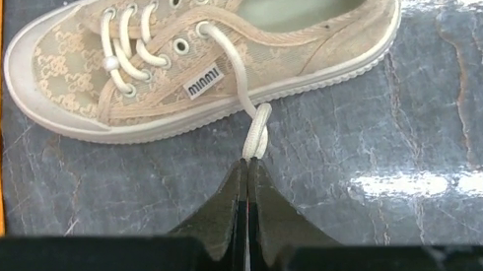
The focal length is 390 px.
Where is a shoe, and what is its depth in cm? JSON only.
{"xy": [145, 62], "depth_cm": 21.7}
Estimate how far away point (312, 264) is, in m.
0.032
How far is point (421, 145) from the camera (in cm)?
25.5
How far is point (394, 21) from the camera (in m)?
0.206
